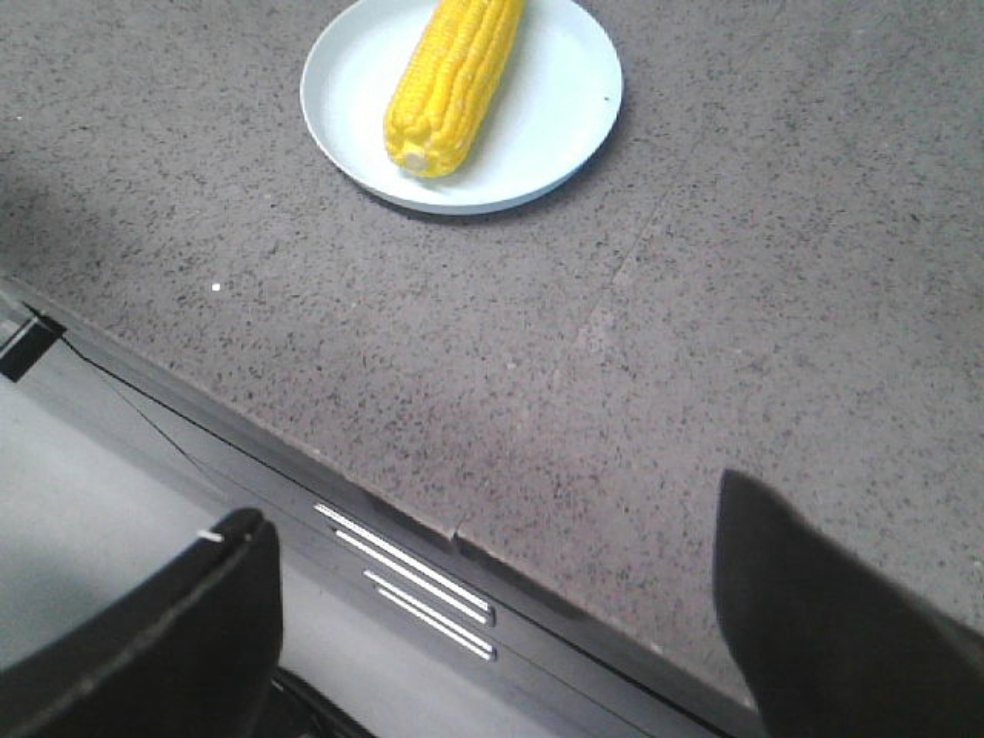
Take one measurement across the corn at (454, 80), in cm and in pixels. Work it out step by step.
Physical size ≈ 4.7 cm
Edges: (411, 61), (491, 97)
Size in pixels = √((491 − 411)² + (97 − 61)²) = 88 px
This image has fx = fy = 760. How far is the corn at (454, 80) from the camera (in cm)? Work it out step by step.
Distance from the camera = focal length × physical size ÷ size in pixels = 760 × 4.7 ÷ 88 = 40.6 cm
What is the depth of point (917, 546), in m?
0.33
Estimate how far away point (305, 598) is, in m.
1.15
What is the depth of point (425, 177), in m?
0.42
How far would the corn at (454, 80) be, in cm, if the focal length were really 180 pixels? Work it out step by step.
Distance from the camera = focal length × physical size ÷ size in pixels = 180 × 4.7 ÷ 88 = 9.6 cm
